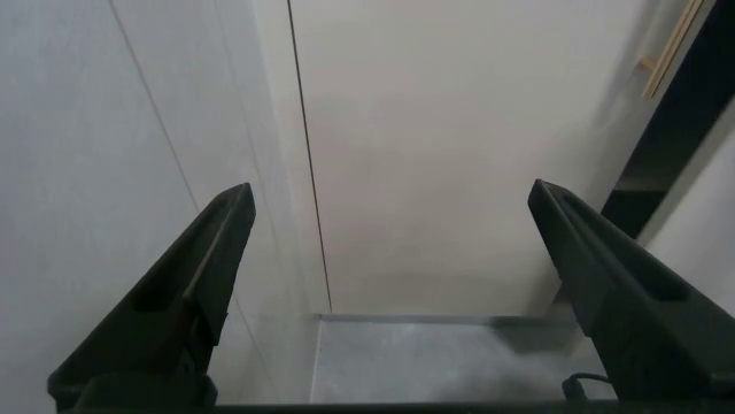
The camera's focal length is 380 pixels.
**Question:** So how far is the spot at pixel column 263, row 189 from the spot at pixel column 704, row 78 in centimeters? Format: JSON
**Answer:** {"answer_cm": 47.2}

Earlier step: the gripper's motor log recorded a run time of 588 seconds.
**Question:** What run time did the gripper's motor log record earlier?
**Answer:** 588 seconds

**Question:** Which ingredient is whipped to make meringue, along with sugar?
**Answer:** Egg whites

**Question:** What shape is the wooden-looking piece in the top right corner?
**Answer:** Long, thin and straight

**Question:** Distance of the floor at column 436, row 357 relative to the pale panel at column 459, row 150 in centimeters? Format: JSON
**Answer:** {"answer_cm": 44.8}

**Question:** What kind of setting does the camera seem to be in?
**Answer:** Indoors, facing pale panels

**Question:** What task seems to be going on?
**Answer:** The gripper seems to be opening or closing a pale cabinet door.

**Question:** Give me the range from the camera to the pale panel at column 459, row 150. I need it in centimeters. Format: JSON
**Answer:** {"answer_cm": 44.7}

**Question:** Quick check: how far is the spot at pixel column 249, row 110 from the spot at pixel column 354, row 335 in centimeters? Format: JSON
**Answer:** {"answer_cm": 53.7}

